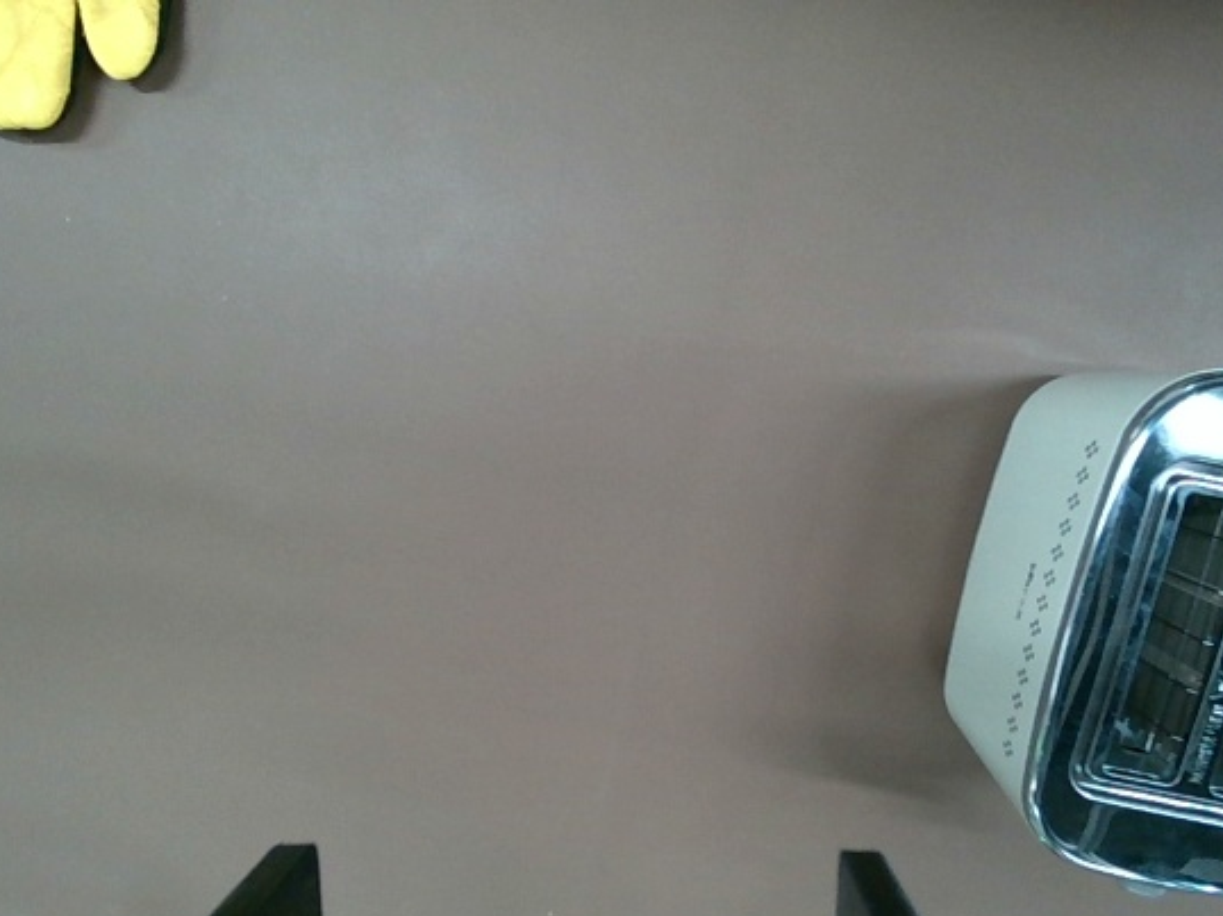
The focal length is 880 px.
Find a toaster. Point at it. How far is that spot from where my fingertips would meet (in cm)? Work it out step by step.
Where the fingertips would meet: pixel (586, 869), depth ≈ 16.4 cm
Toaster: pixel (1155, 660), depth ≈ 43.9 cm
Forward = object depth - fingertip depth = 43.9 - 16.4 = 27.5 cm
Right of the fingertips ≈ 26.8 cm
Down from the fingertips ≈ -0.4 cm
Total distance = √(forward² + right² + down²) = √(27.5² + 26.8² + (-0.4)²) = 38.4 cm
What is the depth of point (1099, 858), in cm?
42.5
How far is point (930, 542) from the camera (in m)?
0.580
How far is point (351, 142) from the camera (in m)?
0.559
